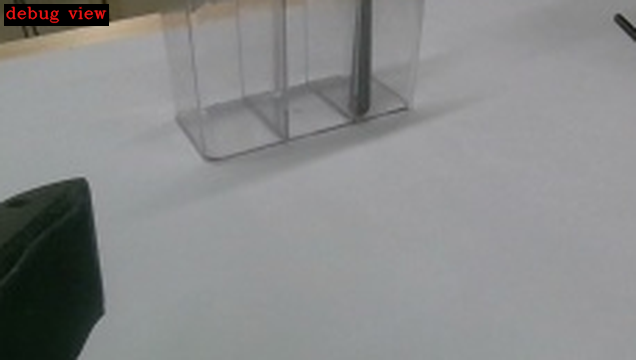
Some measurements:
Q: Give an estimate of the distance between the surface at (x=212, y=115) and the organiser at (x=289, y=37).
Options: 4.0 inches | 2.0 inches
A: 2.0 inches
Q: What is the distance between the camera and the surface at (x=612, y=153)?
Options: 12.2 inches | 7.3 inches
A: 12.2 inches
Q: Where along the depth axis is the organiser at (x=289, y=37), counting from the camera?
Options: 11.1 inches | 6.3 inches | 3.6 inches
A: 11.1 inches
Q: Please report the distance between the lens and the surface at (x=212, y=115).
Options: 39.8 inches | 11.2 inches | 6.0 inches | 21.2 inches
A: 11.2 inches
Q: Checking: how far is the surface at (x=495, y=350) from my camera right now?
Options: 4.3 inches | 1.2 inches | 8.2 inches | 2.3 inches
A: 8.2 inches
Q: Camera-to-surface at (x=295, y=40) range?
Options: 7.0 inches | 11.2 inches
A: 11.2 inches
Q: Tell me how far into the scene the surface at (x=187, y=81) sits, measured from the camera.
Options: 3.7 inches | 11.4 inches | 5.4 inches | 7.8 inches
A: 11.4 inches
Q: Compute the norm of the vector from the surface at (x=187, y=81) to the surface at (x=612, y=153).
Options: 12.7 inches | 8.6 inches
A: 8.6 inches
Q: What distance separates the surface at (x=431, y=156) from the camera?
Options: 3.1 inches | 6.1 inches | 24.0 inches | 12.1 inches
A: 12.1 inches
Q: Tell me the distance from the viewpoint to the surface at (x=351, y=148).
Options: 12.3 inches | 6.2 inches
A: 12.3 inches
